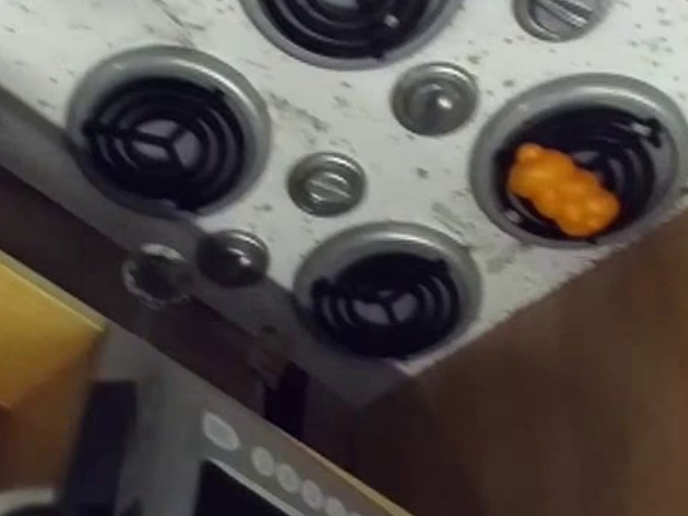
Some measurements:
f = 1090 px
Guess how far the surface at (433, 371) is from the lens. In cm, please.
84.3
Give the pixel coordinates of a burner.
(642, 153)
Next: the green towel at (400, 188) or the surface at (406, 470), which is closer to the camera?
green towel not visible
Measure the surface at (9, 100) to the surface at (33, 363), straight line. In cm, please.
26.3
